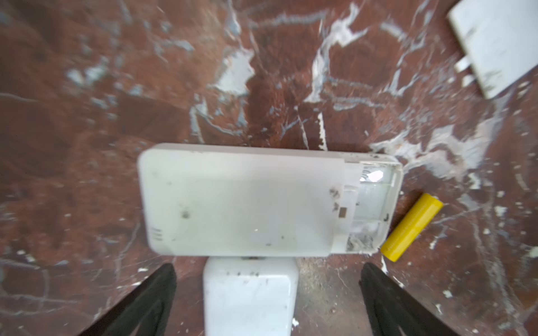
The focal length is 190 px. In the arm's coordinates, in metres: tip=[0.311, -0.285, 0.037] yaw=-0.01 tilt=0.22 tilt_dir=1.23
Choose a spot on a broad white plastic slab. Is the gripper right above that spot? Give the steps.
Broad white plastic slab: at (230, 201)
Where the gripper would land: (265, 266)
Gap right in the image ≈ -0.016 m
Gap up in the image ≈ 0.037 m
Image right, in the arm's axes = (cos(yaw), sin(yaw)) = (cos(-0.01), sin(-0.01)) = (1.000, -0.010)
Image up, in the arm's axes = (-sin(yaw), cos(yaw)) = (0.010, 1.000)
Move = gap right · image right + gap up · image up = -0.016 · (1.000, -0.010) + 0.037 · (0.010, 1.000) = (-0.016, 0.037) m
Target = tip + move = (0.311, -0.285) + (-0.016, 0.037) = (0.295, -0.248) m
Length of the move = √((-0.016)² + 0.037²) = 0.040 m
Lined up (within 0.02 m)? 0.040 ≥ 0.02, so no
